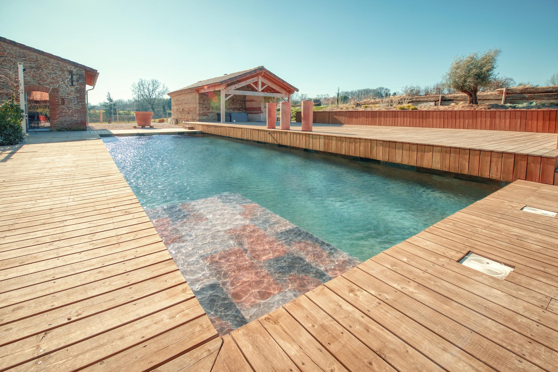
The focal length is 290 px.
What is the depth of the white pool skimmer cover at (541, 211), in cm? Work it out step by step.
Edge pixels: (522, 207), (555, 215)
Real size: about 32.9 cm
Apparent size = sqrt((555 - 522)^2 + (215 - 207)^2) = 34 px
Depth = focal length * real size / apparent size = 290 * 32.9 / 34 = 280.6 cm
